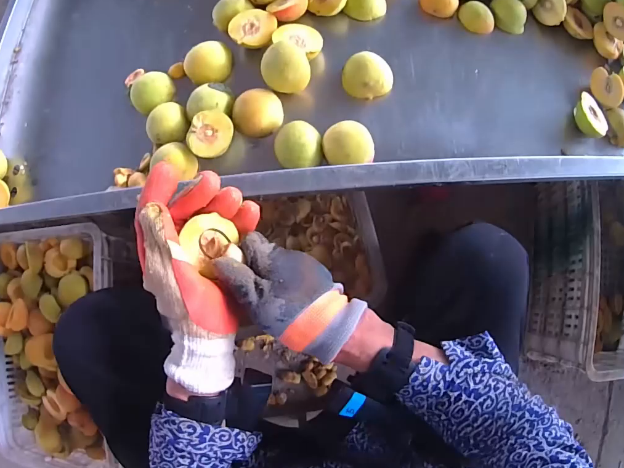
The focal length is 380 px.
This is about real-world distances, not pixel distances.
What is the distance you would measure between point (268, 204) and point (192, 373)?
43.6cm

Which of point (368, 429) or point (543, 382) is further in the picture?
point (543, 382)

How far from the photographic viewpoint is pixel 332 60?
504 millimetres

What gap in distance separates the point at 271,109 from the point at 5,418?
34.19 inches

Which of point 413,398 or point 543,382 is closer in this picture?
point 413,398

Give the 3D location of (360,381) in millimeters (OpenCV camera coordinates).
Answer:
(47, 132, 323)

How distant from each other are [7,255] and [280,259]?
683 mm

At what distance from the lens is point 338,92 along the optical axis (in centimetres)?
48.8

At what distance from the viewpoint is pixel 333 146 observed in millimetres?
430

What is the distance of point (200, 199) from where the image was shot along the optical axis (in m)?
0.339

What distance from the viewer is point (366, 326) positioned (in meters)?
0.329

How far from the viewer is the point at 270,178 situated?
16.17 inches

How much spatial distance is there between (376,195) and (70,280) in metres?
0.675

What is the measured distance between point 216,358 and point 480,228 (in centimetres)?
28.9

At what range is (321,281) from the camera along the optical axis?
33.8 cm

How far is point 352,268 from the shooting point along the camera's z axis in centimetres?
63.0

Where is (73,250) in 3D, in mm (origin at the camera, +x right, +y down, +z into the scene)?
(-438, 32, 603)

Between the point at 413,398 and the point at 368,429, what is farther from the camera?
the point at 368,429

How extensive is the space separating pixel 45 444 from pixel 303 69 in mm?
857

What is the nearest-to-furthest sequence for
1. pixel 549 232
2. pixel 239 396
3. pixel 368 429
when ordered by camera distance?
1. pixel 239 396
2. pixel 368 429
3. pixel 549 232

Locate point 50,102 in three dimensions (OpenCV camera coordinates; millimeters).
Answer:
(-428, -225, 496)

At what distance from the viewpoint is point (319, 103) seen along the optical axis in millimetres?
495

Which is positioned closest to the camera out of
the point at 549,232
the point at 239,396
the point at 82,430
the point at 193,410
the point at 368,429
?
the point at 193,410
